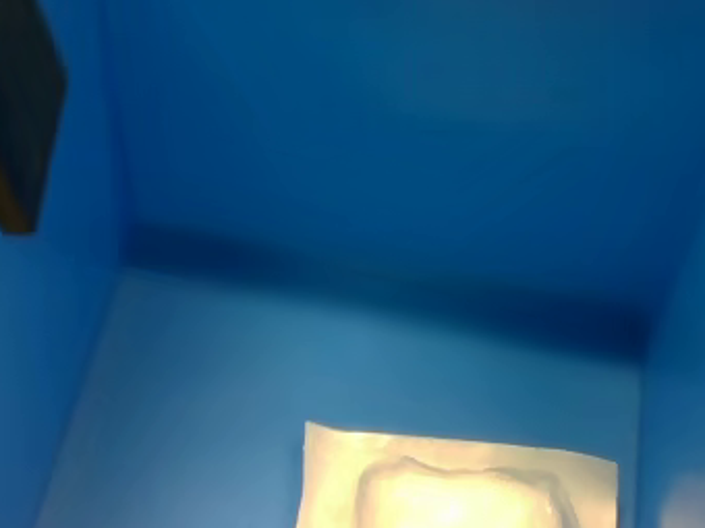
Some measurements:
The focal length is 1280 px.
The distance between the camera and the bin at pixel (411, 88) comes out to 26.8cm.
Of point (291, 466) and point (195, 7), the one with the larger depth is point (291, 466).
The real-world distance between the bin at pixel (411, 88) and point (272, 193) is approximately 5.5cm.
